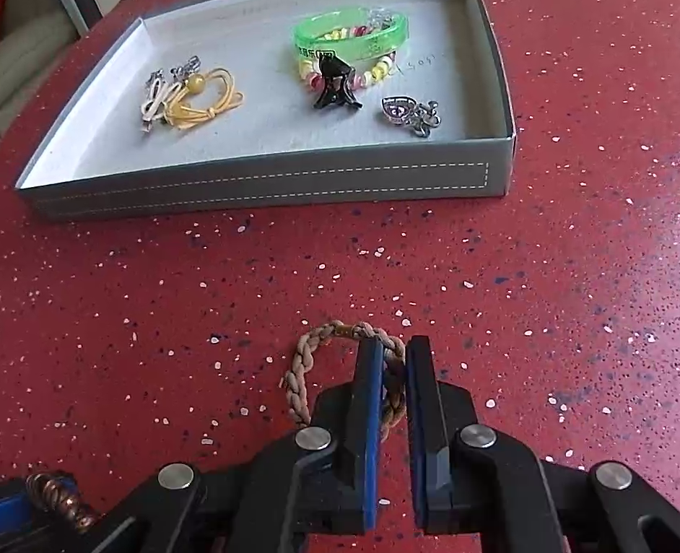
Input: How much distance separates the camera from pixel (190,504)?
[1] 68 millimetres
[2] 143 millimetres
[3] 32 millimetres
Output: 1
Input: Does pixel (482,196) appear closer to the camera than pixel (606,426) in this picture?
[1] Yes
[2] No
Output: 2
Input: Depth reading at pixel (107,119)?
[1] 300 millimetres
[2] 147 millimetres
Output: 1
Input: Find the depth of pixel (122,164).
[1] 390 millimetres
[2] 261 millimetres
Output: 2
